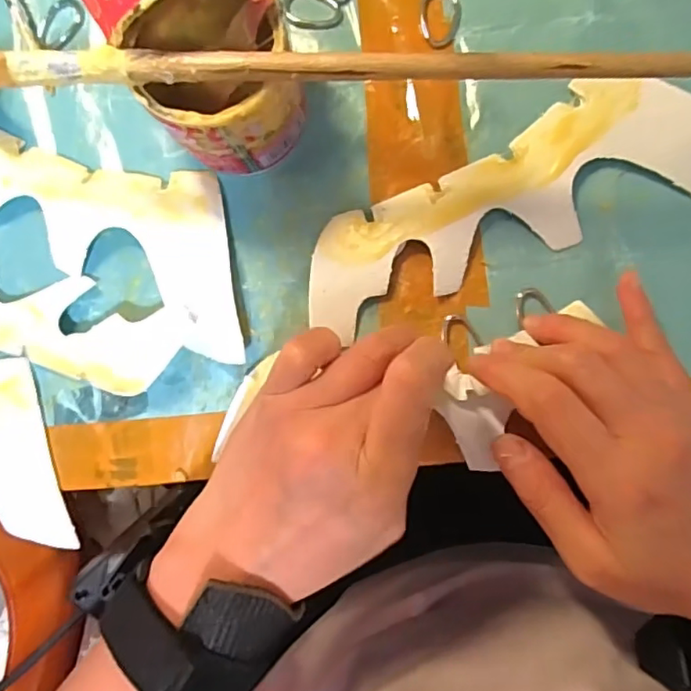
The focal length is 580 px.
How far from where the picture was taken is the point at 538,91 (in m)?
0.272

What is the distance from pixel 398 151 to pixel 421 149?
11 millimetres

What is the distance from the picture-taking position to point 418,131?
0.278 m

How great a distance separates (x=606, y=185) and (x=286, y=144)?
0.501 ft

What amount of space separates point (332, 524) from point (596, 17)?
0.857 ft

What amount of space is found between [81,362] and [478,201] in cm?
20.4

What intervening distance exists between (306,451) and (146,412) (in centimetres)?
11.8

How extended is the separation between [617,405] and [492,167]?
12.3 cm

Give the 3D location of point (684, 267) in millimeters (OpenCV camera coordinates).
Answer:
(161, -38, 274)

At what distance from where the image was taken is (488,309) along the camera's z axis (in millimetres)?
279

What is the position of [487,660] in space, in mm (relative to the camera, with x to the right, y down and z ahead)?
(68, 149, 288)

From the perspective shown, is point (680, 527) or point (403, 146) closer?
point (680, 527)

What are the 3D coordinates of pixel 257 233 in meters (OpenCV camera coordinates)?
(-0.043, -0.055, 0.283)

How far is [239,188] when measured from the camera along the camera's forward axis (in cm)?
28.2

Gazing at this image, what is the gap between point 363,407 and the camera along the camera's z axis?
215mm

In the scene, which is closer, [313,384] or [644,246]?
[313,384]

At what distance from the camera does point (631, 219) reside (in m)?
0.273

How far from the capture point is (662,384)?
0.243 metres

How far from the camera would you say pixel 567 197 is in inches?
10.55

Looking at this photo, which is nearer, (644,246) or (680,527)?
(680,527)

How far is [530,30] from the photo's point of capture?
272 millimetres
